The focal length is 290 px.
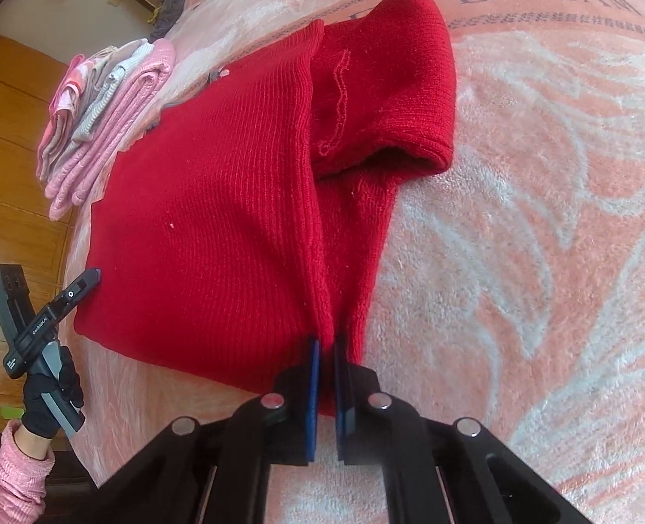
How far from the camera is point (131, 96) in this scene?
393 mm

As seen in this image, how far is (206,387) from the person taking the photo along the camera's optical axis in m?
0.15

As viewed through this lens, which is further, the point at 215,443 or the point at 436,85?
the point at 436,85

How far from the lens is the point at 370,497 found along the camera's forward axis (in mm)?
85

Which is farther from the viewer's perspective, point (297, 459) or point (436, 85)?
point (436, 85)

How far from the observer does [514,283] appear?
0.270 ft

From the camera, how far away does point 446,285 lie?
9.5 centimetres

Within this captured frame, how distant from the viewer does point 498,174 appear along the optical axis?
9.3 cm

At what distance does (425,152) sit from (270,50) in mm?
199

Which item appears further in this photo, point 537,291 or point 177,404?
point 177,404

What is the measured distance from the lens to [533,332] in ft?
0.24

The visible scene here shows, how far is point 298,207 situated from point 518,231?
0.09 metres

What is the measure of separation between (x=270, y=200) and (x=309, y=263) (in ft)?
0.12

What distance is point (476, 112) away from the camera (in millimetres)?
103

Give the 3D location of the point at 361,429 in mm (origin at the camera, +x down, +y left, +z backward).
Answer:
(45, -10, -67)

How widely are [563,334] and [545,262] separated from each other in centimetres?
2.6

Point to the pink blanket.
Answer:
(536, 251)

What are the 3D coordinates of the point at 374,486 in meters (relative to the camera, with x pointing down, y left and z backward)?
(0.089, -0.021, -0.086)
